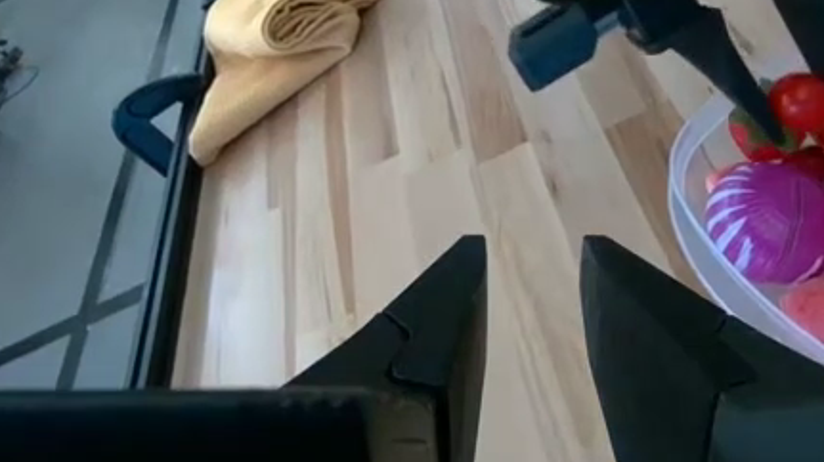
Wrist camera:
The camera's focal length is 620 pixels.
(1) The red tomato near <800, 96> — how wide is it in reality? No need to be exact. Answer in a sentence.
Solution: I'd put it at 3 cm.
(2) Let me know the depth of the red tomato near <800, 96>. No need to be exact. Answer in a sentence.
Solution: The red tomato near <800, 96> sits about 26 cm away.
